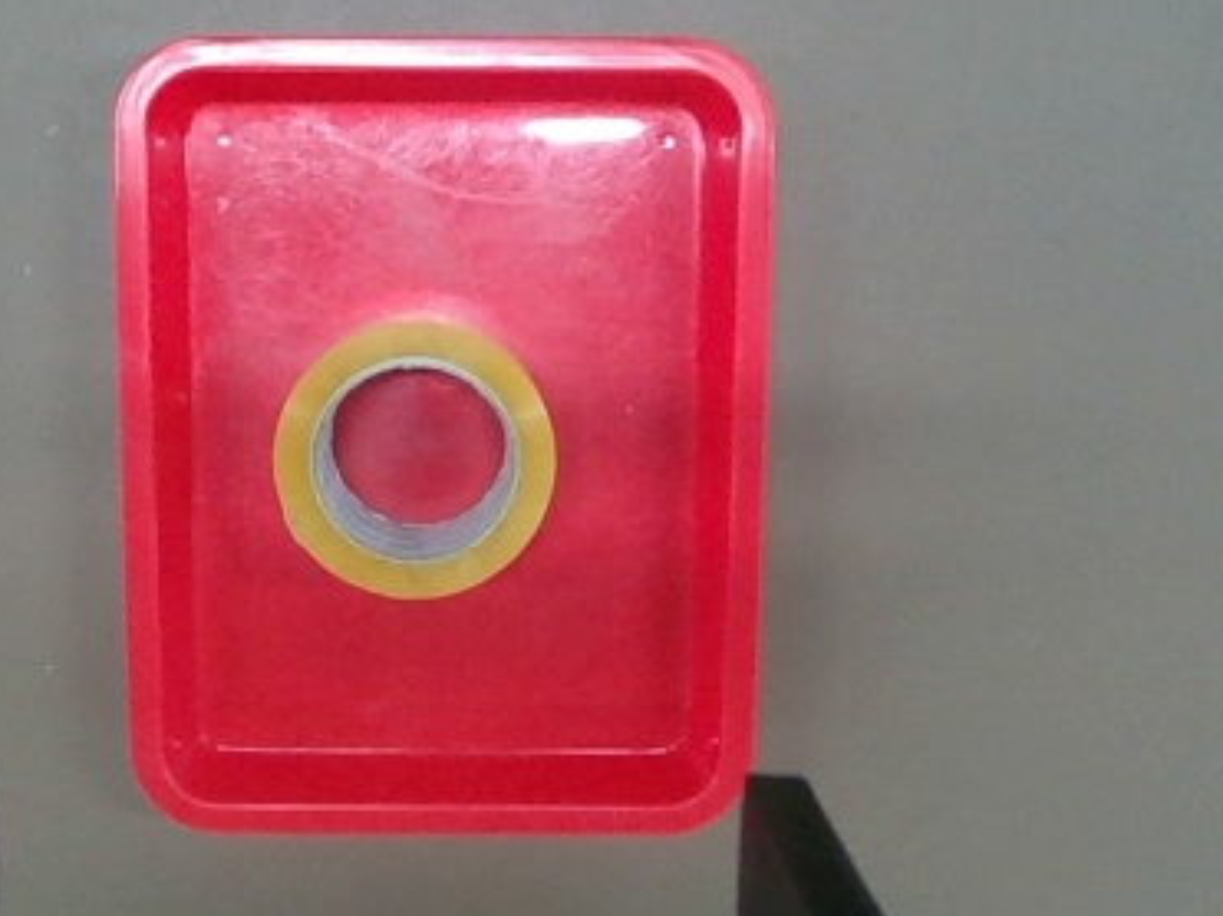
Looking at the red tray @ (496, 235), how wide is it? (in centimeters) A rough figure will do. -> 26cm
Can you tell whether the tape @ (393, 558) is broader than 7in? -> No
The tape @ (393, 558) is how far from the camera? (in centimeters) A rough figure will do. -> 51cm
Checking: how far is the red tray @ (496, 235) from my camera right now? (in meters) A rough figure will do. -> 0.54m
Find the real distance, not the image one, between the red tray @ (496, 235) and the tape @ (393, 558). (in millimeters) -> 142mm
